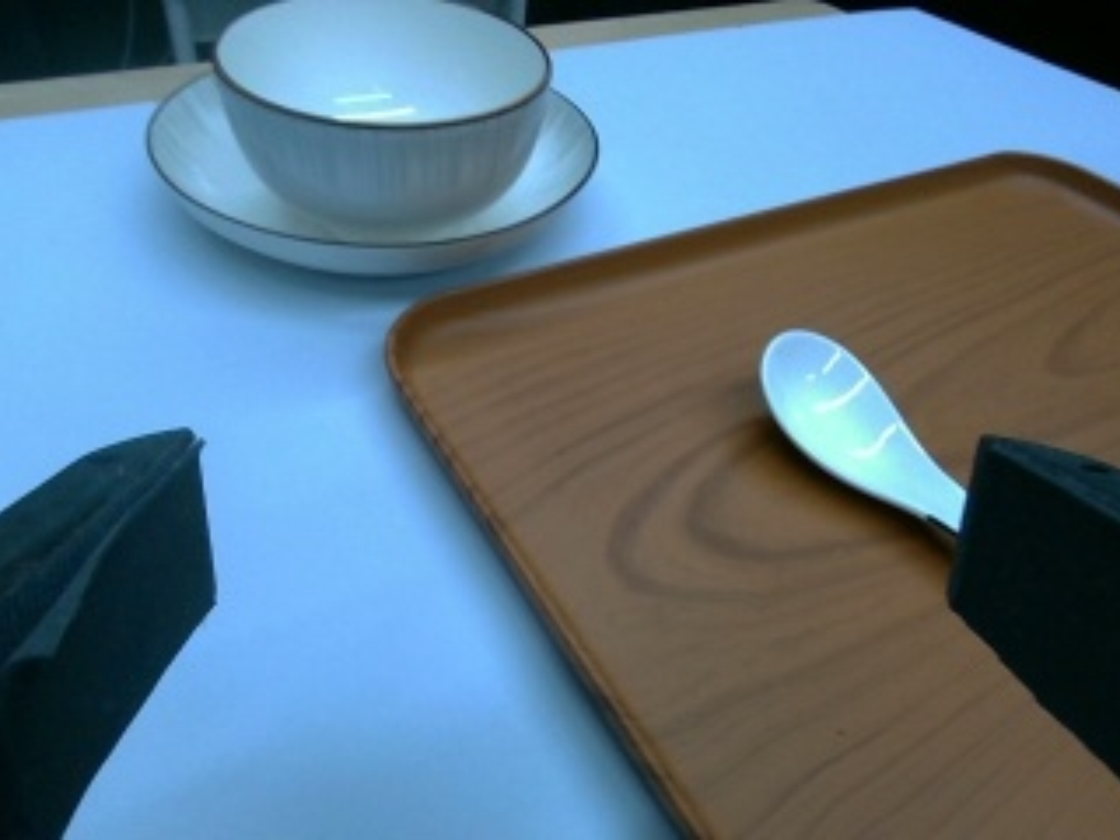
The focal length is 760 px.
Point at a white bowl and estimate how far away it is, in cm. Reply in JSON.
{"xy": [383, 92], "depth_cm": 30.8}
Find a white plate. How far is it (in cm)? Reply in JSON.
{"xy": [425, 253], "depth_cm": 25.9}
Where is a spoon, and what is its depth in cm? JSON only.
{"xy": [841, 421], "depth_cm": 24.1}
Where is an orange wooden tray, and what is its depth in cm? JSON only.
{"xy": [820, 715], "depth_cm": 18.0}
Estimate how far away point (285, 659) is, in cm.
18.3
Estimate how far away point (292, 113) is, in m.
0.225
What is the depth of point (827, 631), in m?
0.197
